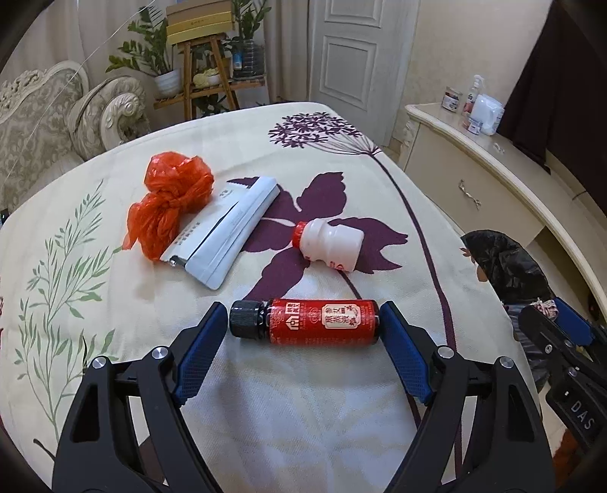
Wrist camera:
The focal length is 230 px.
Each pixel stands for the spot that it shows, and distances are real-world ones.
- point-to-point distance the spot at (x=342, y=306)–the spot at (x=248, y=286): 57 mm
- point-to-point distance the spot at (x=131, y=329)–the spot at (x=421, y=253): 195 mm
- point-to-point distance the spot at (x=447, y=107)–the spot at (x=490, y=264): 832 mm
